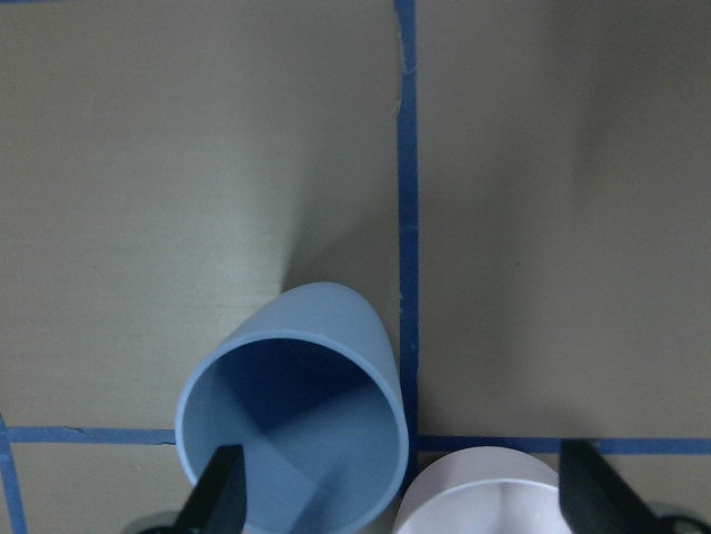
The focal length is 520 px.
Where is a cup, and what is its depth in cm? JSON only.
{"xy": [300, 386], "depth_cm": 28.4}
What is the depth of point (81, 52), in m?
0.27
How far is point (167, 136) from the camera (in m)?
0.27
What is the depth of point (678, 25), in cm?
24.6
